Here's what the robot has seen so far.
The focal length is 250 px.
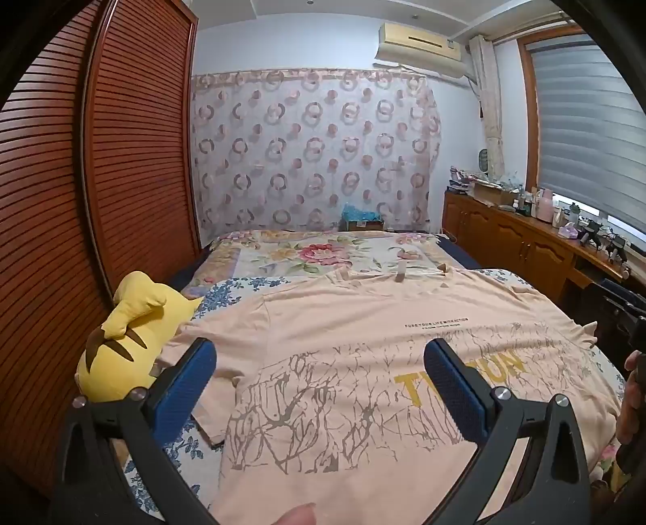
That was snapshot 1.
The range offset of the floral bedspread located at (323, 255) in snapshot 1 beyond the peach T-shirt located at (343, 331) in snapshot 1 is 0.95 m.
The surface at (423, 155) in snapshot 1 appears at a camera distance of 1.95 m.
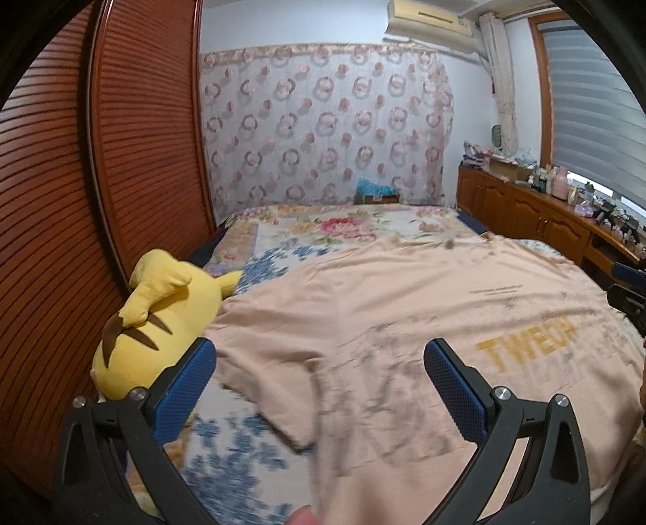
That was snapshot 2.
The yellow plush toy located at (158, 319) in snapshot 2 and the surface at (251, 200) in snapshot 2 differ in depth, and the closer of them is the yellow plush toy located at (158, 319) in snapshot 2.
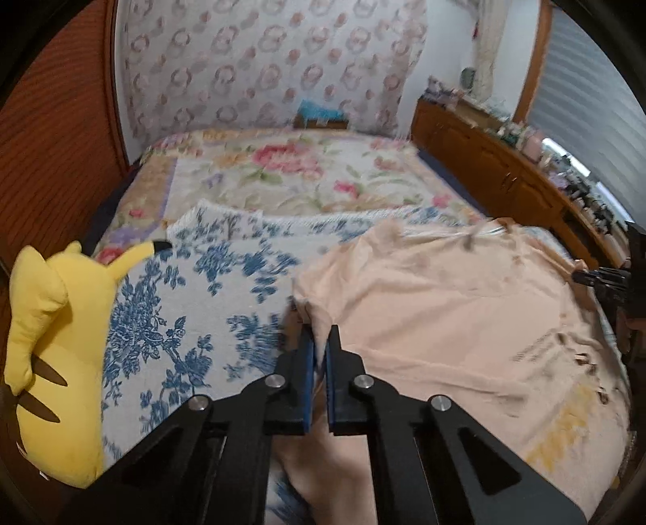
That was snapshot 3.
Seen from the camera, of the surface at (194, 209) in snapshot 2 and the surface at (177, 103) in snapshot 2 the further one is the surface at (194, 209) in snapshot 2.
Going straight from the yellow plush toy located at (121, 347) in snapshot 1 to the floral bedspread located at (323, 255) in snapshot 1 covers 1.03 m.
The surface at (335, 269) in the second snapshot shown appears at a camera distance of 0.35 m.
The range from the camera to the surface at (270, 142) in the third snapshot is 1.01 m.
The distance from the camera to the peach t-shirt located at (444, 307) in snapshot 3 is 0.18 m.
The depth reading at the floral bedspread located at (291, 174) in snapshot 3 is 0.83 m.
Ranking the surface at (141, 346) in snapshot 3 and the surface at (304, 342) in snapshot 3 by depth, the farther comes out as the surface at (141, 346) in snapshot 3.
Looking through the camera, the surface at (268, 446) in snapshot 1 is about 0.16 m away.
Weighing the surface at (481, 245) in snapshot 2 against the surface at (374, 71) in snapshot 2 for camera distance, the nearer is the surface at (481, 245) in snapshot 2.
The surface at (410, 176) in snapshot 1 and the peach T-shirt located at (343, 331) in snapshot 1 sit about 2.10 m from each other.
